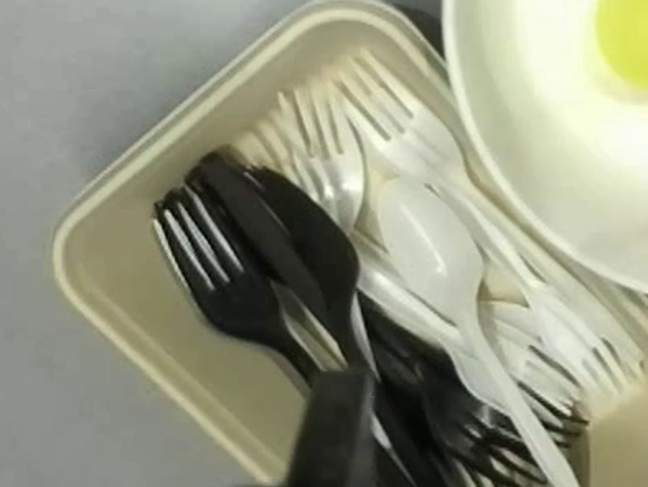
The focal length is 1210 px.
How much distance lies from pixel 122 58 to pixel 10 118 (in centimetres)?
4.8

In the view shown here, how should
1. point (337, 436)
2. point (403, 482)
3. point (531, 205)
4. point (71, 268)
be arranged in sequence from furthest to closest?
point (403, 482) → point (71, 268) → point (531, 205) → point (337, 436)

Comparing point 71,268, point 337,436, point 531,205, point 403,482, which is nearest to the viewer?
point 337,436

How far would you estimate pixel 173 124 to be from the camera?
38.8cm

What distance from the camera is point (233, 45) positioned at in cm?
42.1

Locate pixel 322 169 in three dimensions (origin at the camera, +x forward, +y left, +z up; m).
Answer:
(0.425, 0.000, 0.026)

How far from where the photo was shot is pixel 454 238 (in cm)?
42.2

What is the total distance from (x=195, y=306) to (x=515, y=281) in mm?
115

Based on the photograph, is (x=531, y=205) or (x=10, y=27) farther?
(x=10, y=27)

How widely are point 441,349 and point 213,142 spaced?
111 millimetres

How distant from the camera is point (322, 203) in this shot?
429mm

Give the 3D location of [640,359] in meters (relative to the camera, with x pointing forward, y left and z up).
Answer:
(0.426, -0.114, -0.042)

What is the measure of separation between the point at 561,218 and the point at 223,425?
5.67 inches

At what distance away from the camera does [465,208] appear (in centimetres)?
42.0

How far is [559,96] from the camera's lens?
384mm

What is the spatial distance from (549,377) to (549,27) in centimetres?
13.1

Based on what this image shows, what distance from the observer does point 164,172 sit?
1.370 ft

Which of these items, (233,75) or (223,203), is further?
(223,203)

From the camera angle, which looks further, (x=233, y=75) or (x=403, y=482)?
(x=403, y=482)

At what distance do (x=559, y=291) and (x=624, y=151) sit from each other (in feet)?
0.203

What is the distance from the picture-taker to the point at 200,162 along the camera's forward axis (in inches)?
16.85

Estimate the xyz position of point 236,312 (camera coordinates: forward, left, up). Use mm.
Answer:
(437, 30, -25)

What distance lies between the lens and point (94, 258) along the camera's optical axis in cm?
42.1
